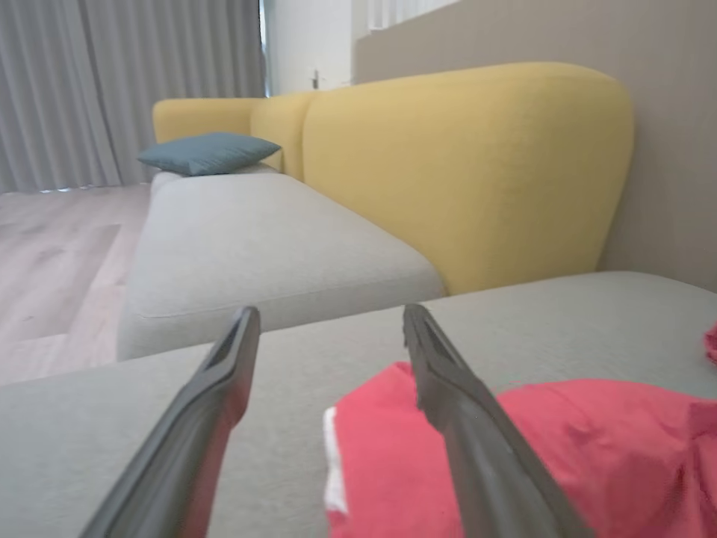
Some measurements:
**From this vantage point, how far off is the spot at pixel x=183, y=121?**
Estimated at 244.4 cm.

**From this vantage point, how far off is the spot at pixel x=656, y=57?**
Estimated at 65.6 cm.

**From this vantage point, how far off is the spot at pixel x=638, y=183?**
Estimated at 70.7 cm.

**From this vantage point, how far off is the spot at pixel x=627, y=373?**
Estimated at 33.9 cm.

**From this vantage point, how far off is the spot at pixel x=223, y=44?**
Estimated at 309.8 cm.

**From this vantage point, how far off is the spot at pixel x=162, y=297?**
Estimated at 52.5 cm.

